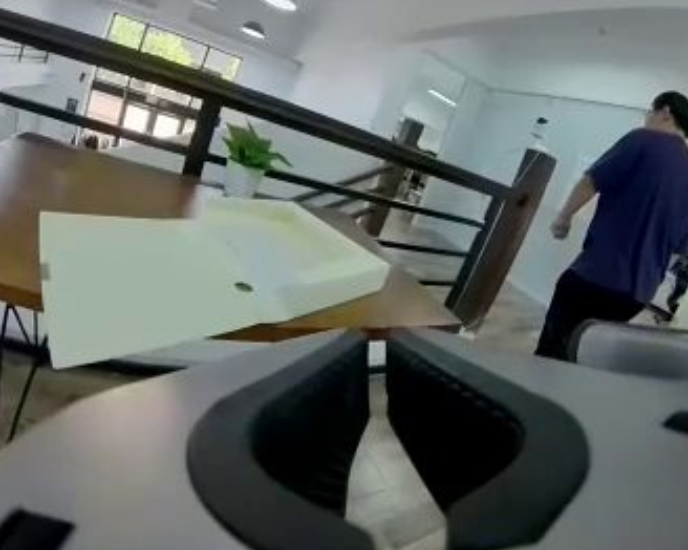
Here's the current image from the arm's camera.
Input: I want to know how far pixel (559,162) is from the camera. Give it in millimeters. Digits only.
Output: 3049
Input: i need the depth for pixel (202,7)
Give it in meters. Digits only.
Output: 4.214
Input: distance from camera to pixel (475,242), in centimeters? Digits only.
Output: 160.4
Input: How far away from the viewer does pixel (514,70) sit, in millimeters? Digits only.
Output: 3154
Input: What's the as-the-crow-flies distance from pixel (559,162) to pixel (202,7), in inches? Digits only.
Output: 253.2
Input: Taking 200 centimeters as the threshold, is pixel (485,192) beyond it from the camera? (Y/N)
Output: N
